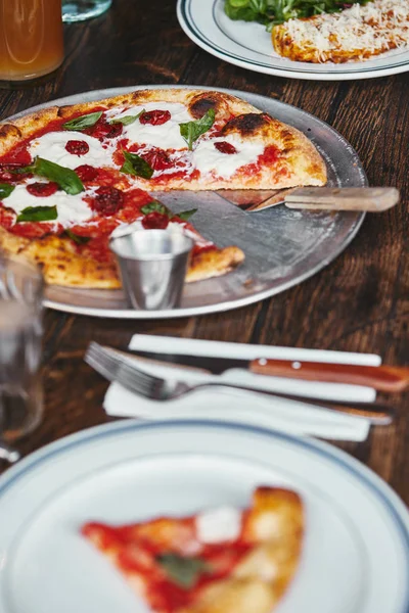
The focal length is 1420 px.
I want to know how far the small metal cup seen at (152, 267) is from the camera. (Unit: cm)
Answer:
~98.4 cm.
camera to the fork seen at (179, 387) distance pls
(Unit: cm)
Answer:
~90.3 cm.
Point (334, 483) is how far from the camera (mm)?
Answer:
~822 mm.
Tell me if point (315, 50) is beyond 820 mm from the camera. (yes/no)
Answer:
Yes.
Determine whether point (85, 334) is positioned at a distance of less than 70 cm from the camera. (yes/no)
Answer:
No.
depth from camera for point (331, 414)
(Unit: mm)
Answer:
~900 mm.
